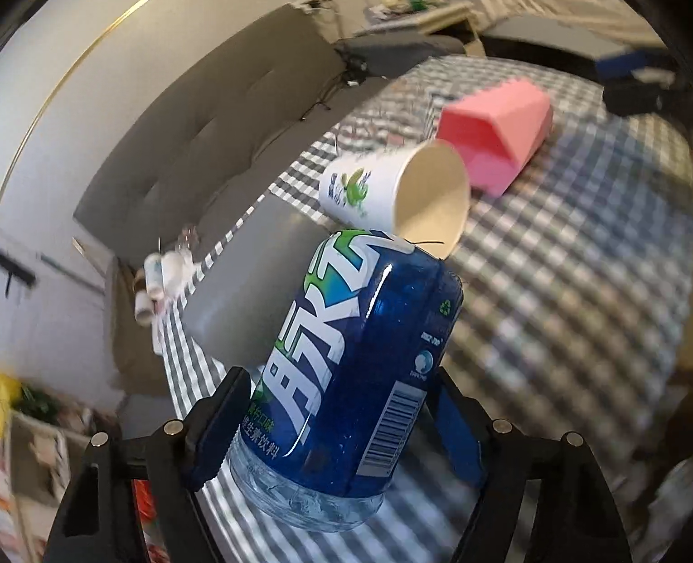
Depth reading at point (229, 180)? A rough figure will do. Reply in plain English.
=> Point (229, 180) sits about 90 cm away.
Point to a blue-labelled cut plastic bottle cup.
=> (347, 373)
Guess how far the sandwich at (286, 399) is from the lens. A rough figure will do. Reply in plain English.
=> I can't tell, because I don't see any sandwich.
